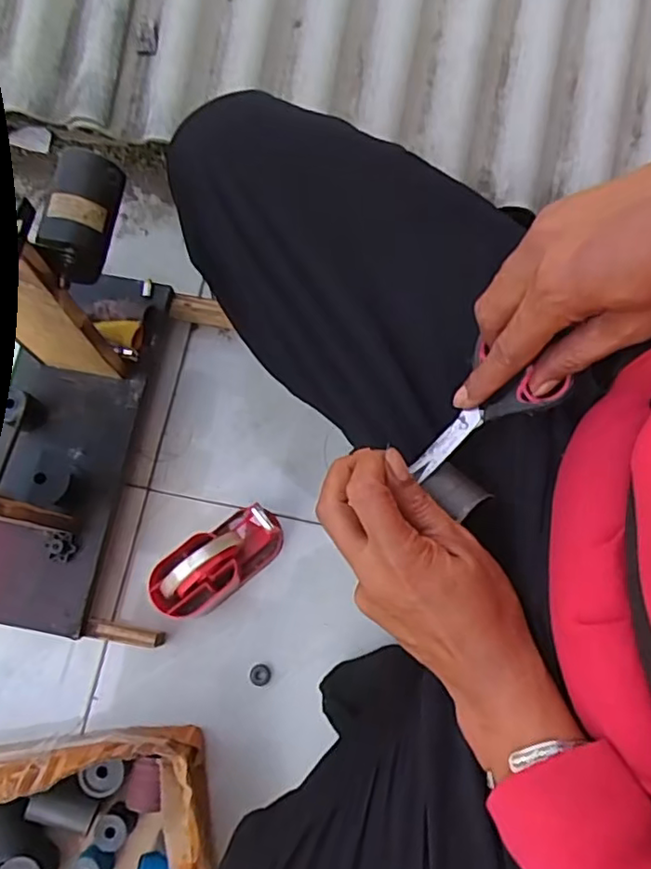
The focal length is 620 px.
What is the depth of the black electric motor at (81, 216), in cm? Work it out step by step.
Edges: (100, 155), (63, 286)
True size ~ 11.2 cm
Size in the image = sqrt((100 - 63)**2 + (286 - 155)**2) = 136 px
Depth = focal length * true size / size in the image = 620 * 11.2 / 136 = 51.1 cm
